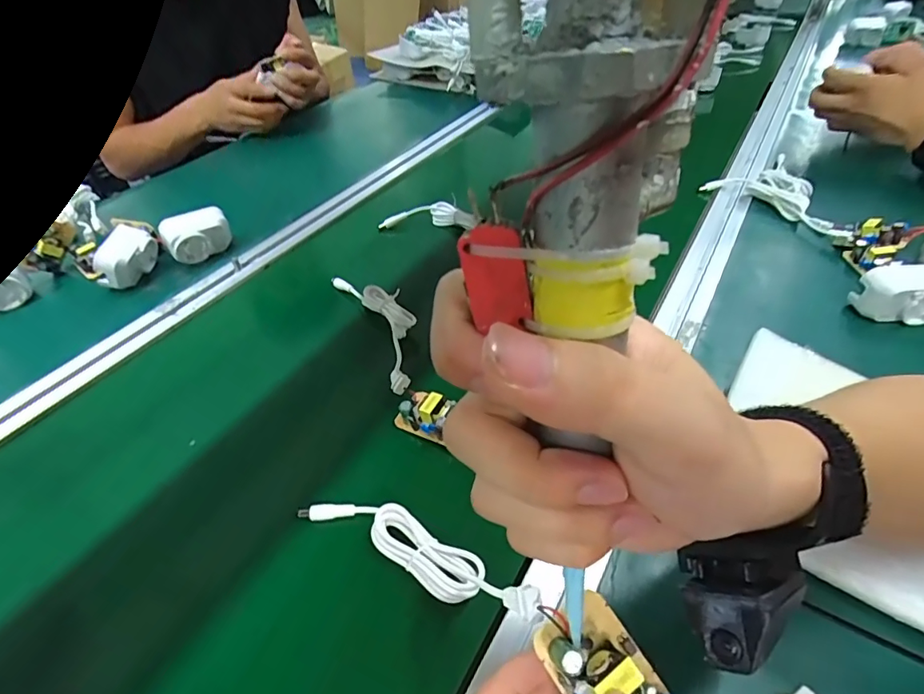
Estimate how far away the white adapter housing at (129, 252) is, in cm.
55.3
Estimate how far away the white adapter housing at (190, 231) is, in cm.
57.1
